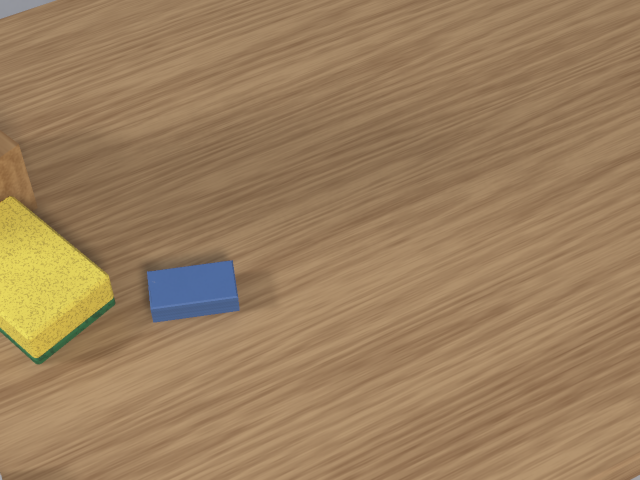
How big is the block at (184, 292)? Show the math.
Real size ≈ 5.0 cm
Edges: (149, 297), (235, 285)
Size in pixels = √((235 − 149)² + (297 − 285)²) = 87 px
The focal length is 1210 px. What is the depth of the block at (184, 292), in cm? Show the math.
Distance = focal length × real size ÷ size in pixels = 1210 × 5.0 ÷ 87 = 69.5 cm
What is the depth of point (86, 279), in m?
0.699
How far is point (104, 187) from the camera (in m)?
0.780
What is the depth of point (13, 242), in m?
0.716
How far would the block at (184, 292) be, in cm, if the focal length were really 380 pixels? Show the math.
Distance = focal length × real size ÷ size in pixels = 380 × 5.0 ÷ 87 = 21.8 cm
